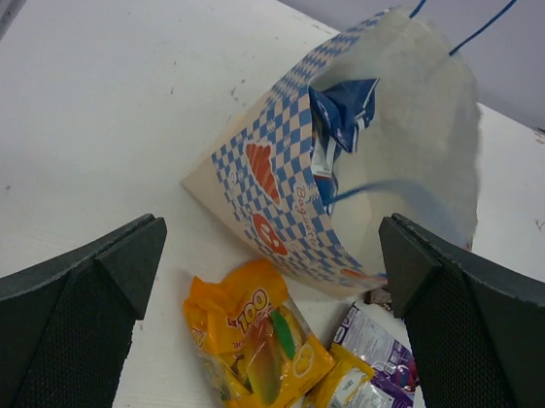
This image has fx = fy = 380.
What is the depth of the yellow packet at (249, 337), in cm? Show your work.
True size ≈ 11.8 cm
Endpoints: (205, 365), (297, 308)
Apparent size = sqrt((297 - 205)^2 + (365 - 308)^2) = 108 px
Distance from the camera = focal length * true size / apparent size = 380 * 11.8 / 108 = 41.5 cm
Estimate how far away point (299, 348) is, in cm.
41.7
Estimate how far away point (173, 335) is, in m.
0.440
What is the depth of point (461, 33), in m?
0.722
